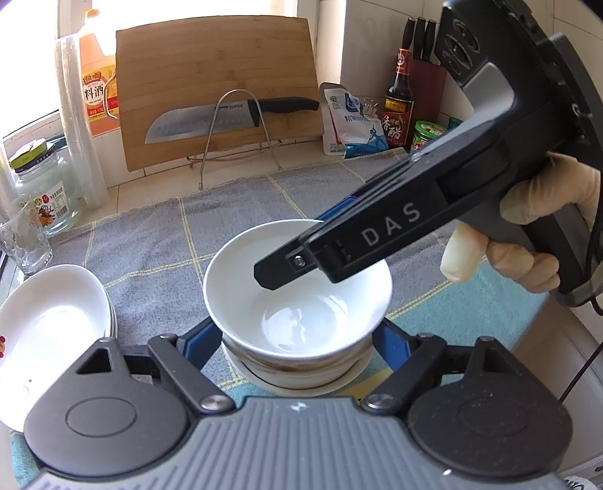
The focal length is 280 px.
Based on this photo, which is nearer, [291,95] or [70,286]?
[70,286]

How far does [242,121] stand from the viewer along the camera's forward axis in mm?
419

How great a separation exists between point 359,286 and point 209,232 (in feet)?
0.767

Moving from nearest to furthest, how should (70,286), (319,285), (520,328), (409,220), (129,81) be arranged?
(409,220), (319,285), (70,286), (520,328), (129,81)

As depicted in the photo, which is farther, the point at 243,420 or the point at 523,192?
the point at 523,192

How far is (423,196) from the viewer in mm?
80

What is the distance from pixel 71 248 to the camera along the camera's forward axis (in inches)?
12.18

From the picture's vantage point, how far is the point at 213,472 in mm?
35

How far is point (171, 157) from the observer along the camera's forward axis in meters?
0.392

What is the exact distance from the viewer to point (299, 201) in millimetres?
411

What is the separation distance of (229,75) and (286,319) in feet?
1.349

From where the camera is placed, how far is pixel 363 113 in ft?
1.786

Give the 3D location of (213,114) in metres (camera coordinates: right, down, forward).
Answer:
(-0.133, -0.220, 0.392)

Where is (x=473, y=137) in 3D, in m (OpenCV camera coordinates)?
(0.058, -0.038, 0.074)

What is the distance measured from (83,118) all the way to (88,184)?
11.3 centimetres

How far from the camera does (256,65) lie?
40.3 cm

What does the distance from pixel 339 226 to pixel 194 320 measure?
0.208 metres

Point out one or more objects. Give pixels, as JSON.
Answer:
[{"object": "bowl", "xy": [298, 287]}]
